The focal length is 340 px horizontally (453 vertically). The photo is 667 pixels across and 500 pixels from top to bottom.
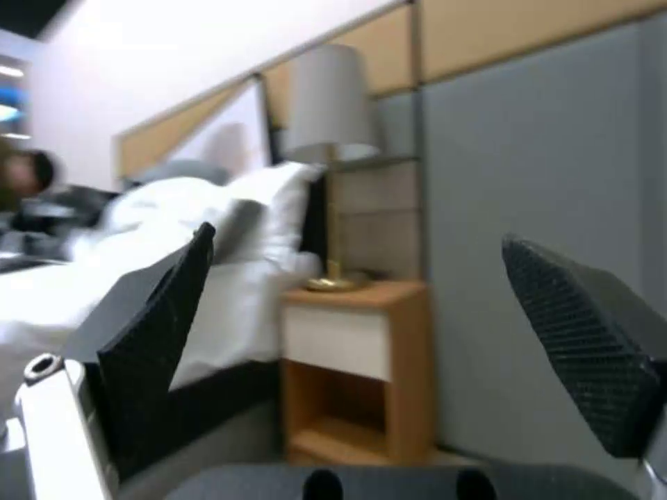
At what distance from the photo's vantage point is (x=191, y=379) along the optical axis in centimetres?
82.8

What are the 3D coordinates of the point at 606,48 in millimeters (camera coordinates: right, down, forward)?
(646, -360, 789)

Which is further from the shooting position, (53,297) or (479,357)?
(479,357)

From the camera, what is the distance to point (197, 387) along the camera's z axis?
0.885m

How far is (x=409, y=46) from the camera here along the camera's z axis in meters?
1.060

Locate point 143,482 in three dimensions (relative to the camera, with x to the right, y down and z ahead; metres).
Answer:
(-0.425, 0.388, 0.750)

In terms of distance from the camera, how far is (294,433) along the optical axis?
1.090 metres

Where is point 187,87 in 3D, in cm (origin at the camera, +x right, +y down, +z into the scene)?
(-74.2, -62.3, 170.6)

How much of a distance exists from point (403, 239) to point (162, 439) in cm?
80.4

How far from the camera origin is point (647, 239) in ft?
2.493

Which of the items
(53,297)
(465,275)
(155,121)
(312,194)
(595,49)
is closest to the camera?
(53,297)

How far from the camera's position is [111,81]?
217.7 centimetres

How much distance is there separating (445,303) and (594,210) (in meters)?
0.422

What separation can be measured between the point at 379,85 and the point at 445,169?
30.9 centimetres

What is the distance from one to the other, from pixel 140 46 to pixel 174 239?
5.314ft

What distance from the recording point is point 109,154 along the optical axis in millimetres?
2235

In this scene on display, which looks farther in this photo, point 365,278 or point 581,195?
point 365,278

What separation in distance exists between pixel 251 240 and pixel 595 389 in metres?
1.086

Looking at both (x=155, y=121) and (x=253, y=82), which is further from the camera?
(x=155, y=121)

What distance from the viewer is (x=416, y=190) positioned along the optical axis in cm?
109.0

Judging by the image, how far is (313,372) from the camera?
1.169 metres

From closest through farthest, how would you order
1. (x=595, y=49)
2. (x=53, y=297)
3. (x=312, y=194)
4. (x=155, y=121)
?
(x=53, y=297) → (x=595, y=49) → (x=312, y=194) → (x=155, y=121)

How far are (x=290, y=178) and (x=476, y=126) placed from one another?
0.617 metres
